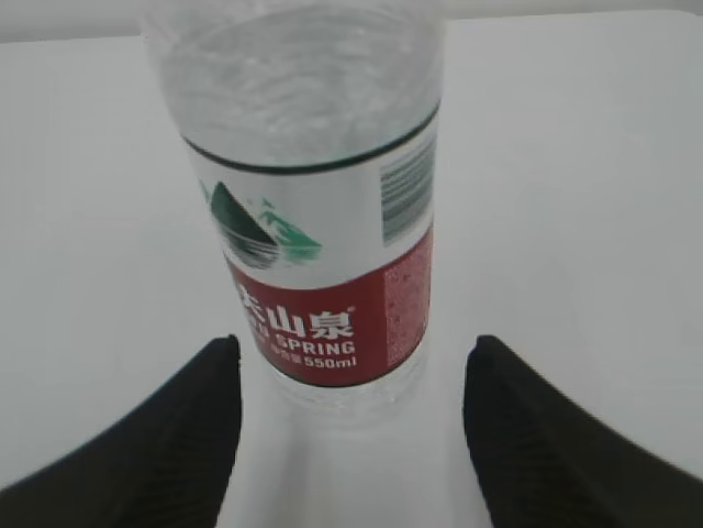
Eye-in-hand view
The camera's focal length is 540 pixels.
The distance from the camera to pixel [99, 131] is 35.5 centimeters.
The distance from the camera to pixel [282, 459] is 19.6 centimeters.
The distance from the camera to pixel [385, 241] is 13.3 centimeters.
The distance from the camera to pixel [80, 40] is 45.2 centimeters.
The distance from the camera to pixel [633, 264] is 24.5 centimeters.
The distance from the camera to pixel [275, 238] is 12.7 centimeters.
